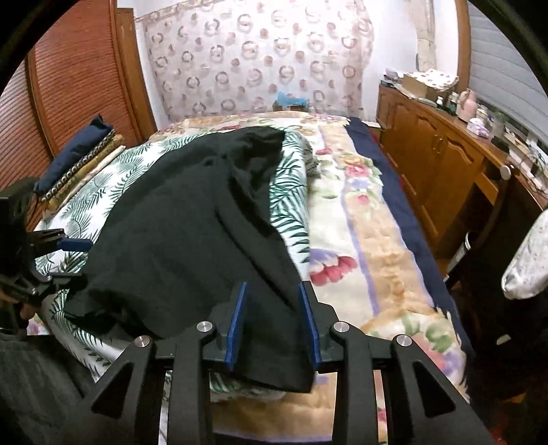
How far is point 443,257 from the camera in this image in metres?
1.058

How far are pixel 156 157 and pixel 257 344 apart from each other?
0.383m

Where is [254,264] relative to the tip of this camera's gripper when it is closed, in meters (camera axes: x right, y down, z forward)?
(-0.011, -0.020, 0.025)

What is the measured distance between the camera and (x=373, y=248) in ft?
1.596

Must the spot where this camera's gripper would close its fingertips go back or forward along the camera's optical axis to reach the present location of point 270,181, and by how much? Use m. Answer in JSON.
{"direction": "forward", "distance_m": 0.112}

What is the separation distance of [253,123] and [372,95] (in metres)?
1.471

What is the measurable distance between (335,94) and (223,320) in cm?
231.9

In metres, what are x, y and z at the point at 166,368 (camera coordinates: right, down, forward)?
(-0.039, 0.049, 0.066)

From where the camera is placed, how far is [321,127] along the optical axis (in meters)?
1.105

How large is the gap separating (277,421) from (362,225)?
491 mm

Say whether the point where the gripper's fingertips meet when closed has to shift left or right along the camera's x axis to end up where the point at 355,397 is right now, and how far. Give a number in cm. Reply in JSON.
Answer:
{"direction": "right", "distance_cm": 2.3}

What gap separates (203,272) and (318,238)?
417 millimetres

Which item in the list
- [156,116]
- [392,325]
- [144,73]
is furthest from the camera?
[156,116]

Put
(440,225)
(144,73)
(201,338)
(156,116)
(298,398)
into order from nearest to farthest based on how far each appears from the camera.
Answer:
(201,338)
(298,398)
(440,225)
(144,73)
(156,116)

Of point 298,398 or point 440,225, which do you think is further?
point 440,225

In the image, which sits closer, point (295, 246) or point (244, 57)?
point (295, 246)

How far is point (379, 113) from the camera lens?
1.759 meters

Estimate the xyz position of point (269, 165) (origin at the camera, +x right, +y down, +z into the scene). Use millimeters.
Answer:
(1, -93, 262)

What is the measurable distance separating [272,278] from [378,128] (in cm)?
227.5

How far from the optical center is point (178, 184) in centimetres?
19.1

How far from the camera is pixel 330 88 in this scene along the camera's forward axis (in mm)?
1710

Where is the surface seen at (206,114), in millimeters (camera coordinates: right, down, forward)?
(-677, -1349, 2009)

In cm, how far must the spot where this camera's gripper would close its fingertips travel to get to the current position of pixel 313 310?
4.4

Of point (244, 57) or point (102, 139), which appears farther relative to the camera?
point (244, 57)

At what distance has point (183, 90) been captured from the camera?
1783 mm

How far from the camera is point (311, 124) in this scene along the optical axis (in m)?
1.143

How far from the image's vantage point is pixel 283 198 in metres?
0.220
